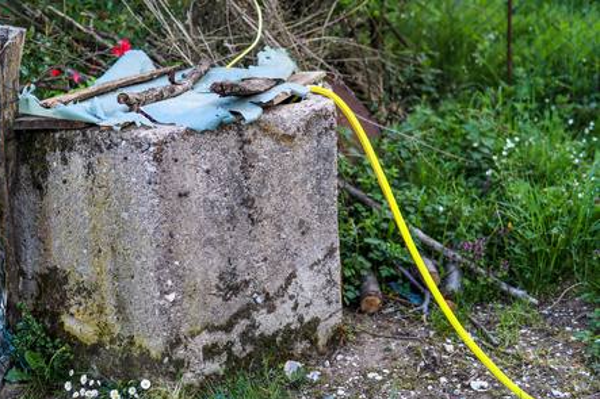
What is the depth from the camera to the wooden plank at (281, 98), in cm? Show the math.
Edges: (258, 105), (319, 70)
Actual size across the line of sight: about 30.0 cm
Size in the image = sqrt((319 - 258)^2 + (105 - 70)^2) = 70 px
Focal length: about 620 px
Distance = focal length * actual size / size in the image = 620 * 30.0 / 70 = 265.7 cm
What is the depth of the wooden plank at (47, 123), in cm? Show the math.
Edges: (13, 124), (90, 124)
Actual size across the line of sight: about 27.6 cm
Size in the image = 90 - 13 = 77 px
Distance = focal length * actual size / size in the image = 620 * 27.6 / 77 = 222.2 cm
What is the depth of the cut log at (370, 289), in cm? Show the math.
Edges: (370, 269), (370, 313)
Actual size across the line of sight: about 20.9 cm
Size in the image = 313 - 269 = 44 px
Distance = focal length * actual size / size in the image = 620 * 20.9 / 44 = 294.5 cm
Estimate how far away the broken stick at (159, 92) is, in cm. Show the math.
Edges: (120, 104), (211, 64)
Actual size across the line of sight: about 38.9 cm
Size in the image = sqrt((211 - 120)^2 + (104 - 64)^2) = 99 px
Distance = focal length * actual size / size in the image = 620 * 38.9 / 99 = 243.6 cm
